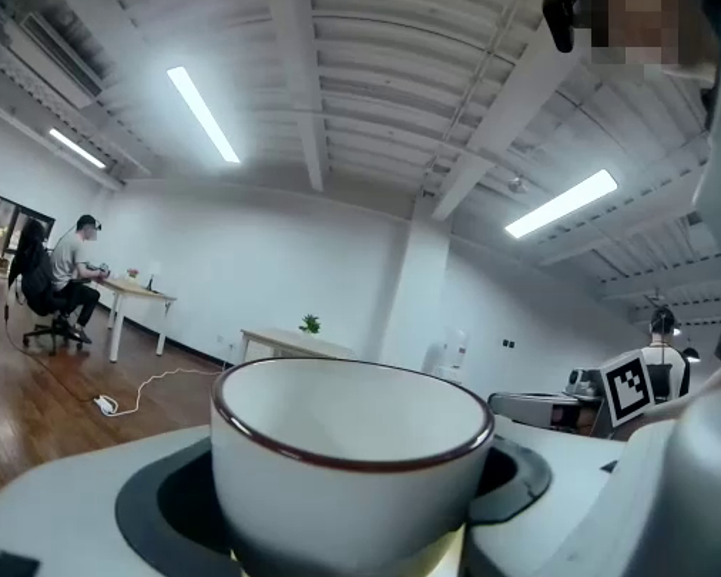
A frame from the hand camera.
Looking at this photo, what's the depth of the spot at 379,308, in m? Close to 2.645 meters.
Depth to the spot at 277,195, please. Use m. Looks like 2.744 meters.
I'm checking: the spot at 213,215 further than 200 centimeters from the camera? yes
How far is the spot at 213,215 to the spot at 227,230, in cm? ~36.4 centimeters
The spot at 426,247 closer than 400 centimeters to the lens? yes
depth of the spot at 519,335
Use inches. 107.8 inches.
